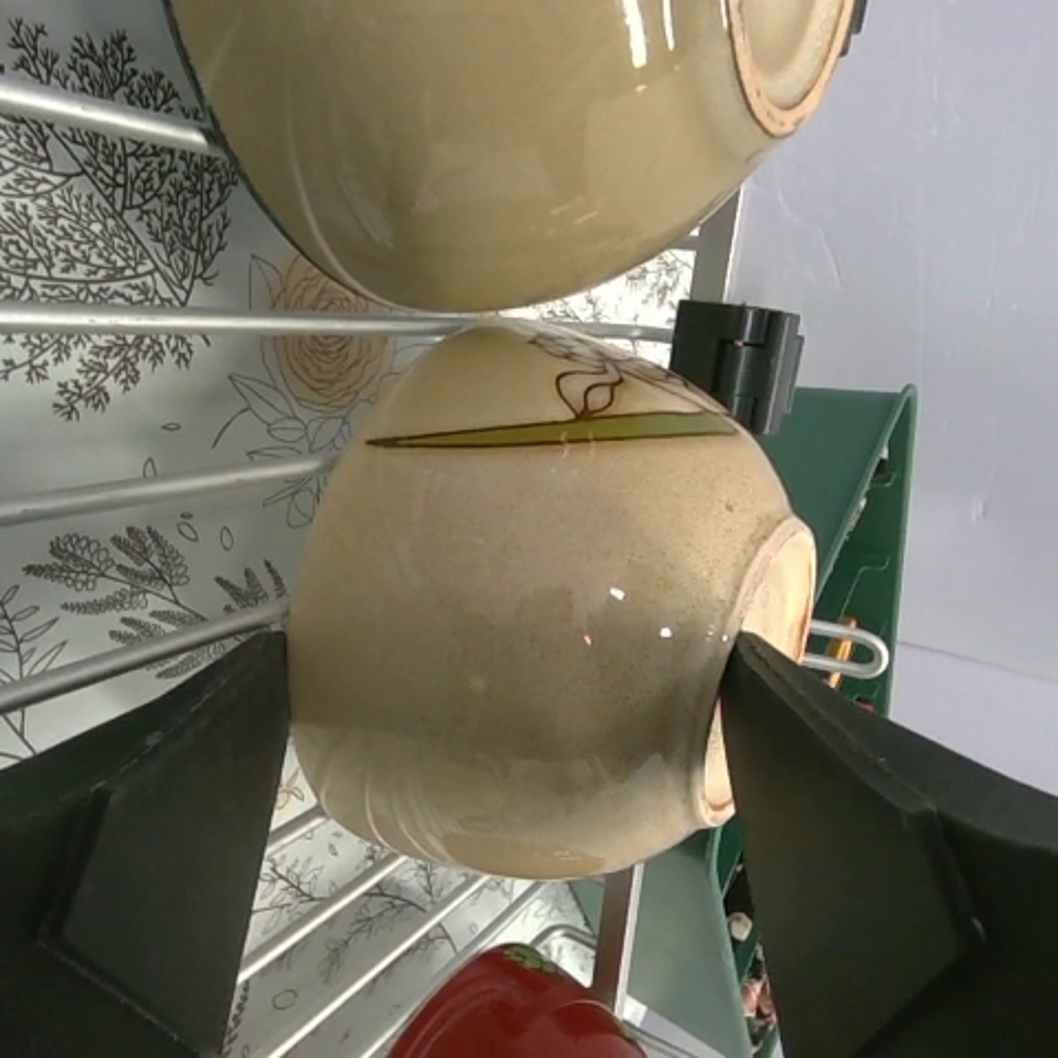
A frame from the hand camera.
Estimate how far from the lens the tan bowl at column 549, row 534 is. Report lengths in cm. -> 12.5 cm
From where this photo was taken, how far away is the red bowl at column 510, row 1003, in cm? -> 21.9 cm
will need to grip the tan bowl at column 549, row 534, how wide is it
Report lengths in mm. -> 65 mm
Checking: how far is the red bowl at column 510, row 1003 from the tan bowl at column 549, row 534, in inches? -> 6.0 in
